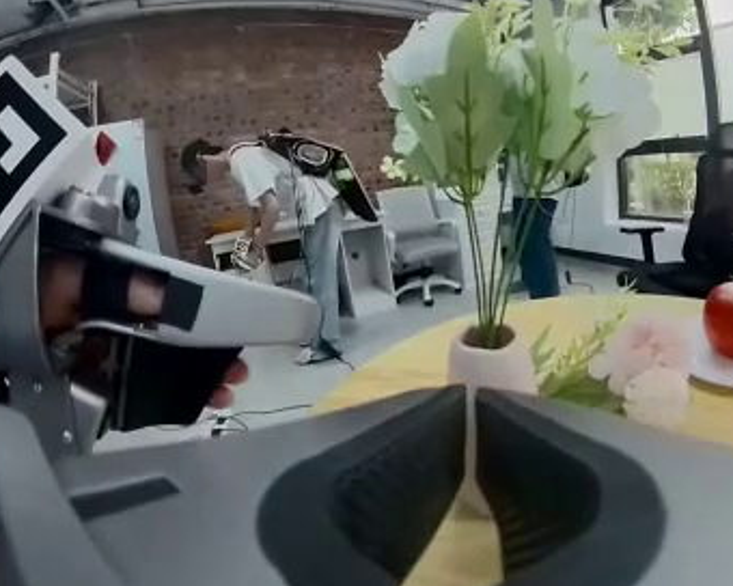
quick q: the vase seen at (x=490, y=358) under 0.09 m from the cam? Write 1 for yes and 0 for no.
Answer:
0
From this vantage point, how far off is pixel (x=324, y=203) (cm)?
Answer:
157.6 cm
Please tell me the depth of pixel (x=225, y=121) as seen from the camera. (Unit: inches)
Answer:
92.4 in
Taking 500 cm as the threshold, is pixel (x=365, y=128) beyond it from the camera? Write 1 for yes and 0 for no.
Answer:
0
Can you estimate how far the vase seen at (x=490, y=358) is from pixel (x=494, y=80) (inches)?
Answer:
5.2 in
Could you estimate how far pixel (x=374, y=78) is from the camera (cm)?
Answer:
249.6 cm
